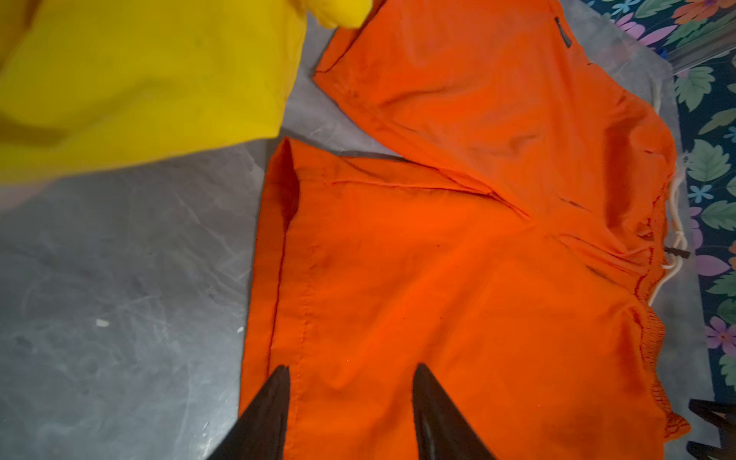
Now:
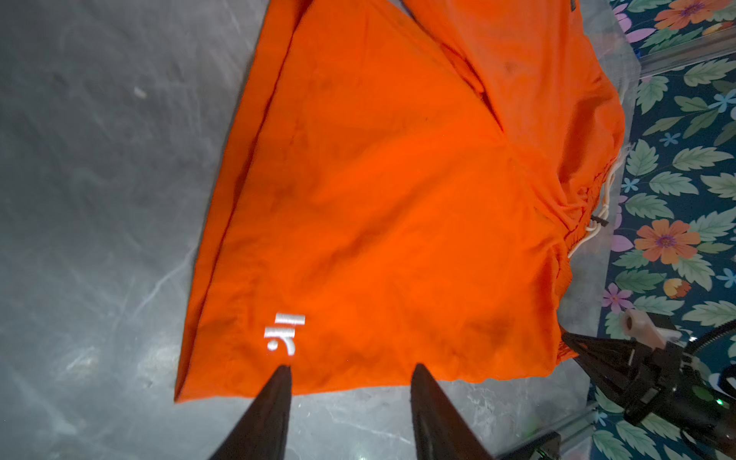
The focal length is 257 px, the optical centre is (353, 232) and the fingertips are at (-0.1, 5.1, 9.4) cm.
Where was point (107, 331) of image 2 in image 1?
out of view
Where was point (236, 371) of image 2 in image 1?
out of view
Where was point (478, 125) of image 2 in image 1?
[496, 222]
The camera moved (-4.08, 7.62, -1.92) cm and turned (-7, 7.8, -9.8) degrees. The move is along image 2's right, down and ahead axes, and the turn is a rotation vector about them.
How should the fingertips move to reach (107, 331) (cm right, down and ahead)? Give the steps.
Match in image 1: out of view, so can't triangulate
Estimated depth: about 14.1 cm
Right of the camera: about -13.5 cm
Down from the camera: about 5.1 cm
From the fingertips = (right, down, depth) - fingertips = (-13.5, 5.1, 14.1) - (-0.1, 5.1, 9.4) = (-13.4, 0.0, 4.7) cm
If I closed now, would that point be between the fingertips? no
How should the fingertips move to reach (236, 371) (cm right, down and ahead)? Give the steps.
Match in image 1: out of view, so can't triangulate
Estimated depth: about 17.3 cm
Right of the camera: about -7.8 cm
Down from the camera: about 8.7 cm
From the fingertips = (right, down, depth) - fingertips = (-7.8, 8.7, 17.3) - (-0.1, 5.1, 9.4) = (-7.7, 3.6, 7.9) cm
If I closed now, would that point be between the fingertips? no
